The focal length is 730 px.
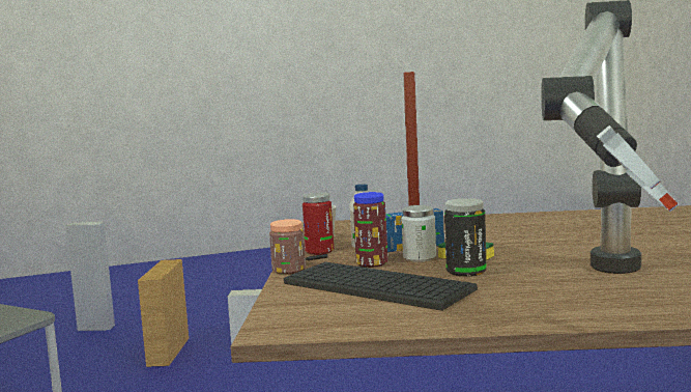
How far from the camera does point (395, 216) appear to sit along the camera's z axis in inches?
64.64

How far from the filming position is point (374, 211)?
59.40 inches

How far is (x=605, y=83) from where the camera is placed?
1409mm

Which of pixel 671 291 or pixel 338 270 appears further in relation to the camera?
pixel 338 270

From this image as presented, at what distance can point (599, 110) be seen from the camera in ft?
3.747

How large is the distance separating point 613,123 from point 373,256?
1.947ft

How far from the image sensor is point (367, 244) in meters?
1.520

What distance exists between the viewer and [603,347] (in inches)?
43.61

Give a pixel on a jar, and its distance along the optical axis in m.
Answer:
(287, 247), 1.501 m

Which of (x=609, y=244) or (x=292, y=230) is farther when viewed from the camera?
(x=292, y=230)

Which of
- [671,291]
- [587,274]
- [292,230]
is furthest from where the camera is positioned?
[292,230]

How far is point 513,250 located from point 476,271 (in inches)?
8.63

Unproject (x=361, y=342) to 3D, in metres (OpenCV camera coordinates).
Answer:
(0.024, 0.226, 1.126)

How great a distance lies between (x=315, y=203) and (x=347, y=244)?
0.163m

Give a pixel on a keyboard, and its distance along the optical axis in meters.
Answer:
(383,285), 1.344 meters

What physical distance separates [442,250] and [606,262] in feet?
1.118

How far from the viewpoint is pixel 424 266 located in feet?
4.993

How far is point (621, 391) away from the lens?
104.71 inches

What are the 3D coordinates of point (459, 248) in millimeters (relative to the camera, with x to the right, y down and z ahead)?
(222, 102, 1417)
